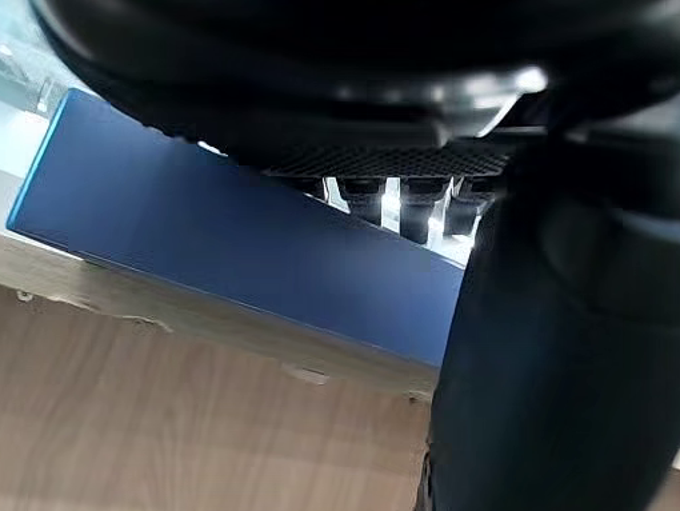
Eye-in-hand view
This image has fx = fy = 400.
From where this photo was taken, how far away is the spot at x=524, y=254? 5.3 cm
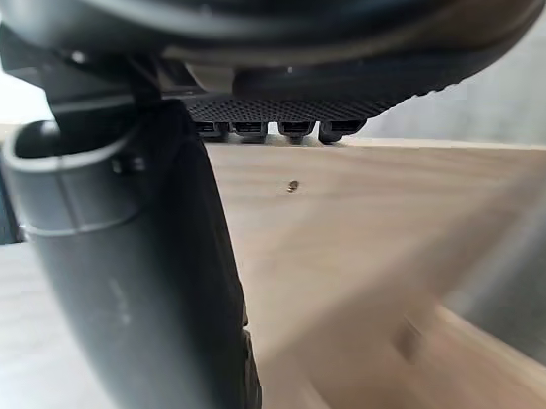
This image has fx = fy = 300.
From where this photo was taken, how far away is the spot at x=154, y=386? 6.0 cm
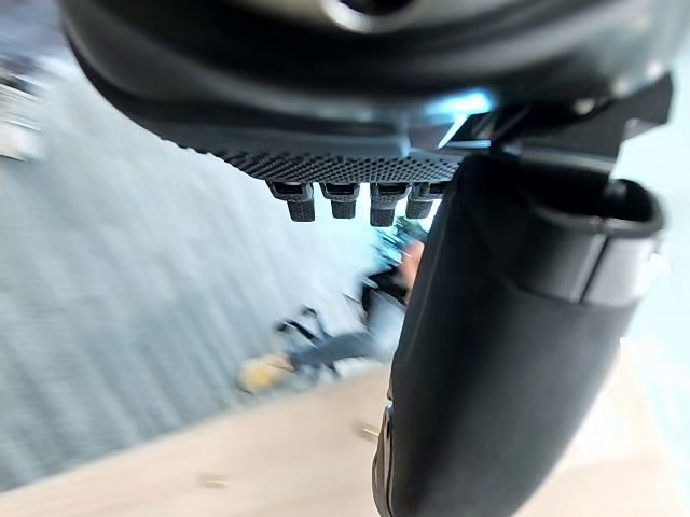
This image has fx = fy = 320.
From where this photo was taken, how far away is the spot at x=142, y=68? 4.3 cm
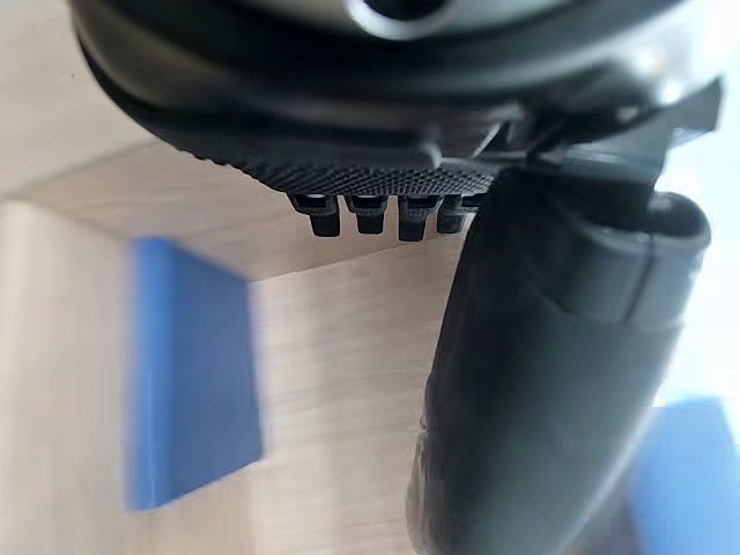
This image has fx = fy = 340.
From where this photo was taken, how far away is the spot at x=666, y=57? 3.6 cm
